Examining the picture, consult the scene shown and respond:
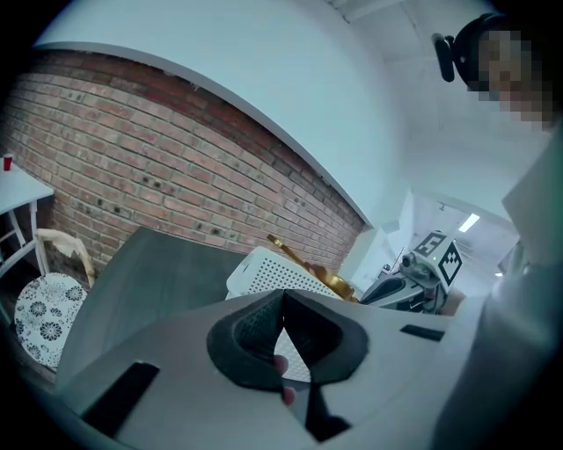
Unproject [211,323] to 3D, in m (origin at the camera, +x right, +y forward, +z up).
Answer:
(-0.036, 0.053, -0.051)

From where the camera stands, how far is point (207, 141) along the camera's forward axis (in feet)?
1.624

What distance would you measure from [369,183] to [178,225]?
1.415 meters

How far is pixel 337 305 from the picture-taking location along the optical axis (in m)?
0.074

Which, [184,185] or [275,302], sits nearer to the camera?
[275,302]

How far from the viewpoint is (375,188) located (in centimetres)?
110.4

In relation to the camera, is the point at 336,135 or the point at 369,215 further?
the point at 369,215

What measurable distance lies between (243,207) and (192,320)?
678 millimetres

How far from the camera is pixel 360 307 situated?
0.066 metres

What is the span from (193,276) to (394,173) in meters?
2.063

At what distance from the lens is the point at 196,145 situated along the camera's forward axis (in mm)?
477

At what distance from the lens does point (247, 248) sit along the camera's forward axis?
0.797m

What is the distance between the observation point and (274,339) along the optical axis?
0.083 meters

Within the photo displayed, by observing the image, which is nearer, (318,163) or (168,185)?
(168,185)

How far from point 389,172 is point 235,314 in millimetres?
1772

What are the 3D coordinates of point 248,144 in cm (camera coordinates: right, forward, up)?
(-16.9, 59.3, 39.8)

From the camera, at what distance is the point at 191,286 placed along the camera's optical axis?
14.38 inches

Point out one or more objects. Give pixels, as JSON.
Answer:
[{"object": "brick wall", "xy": [132, 158]}]
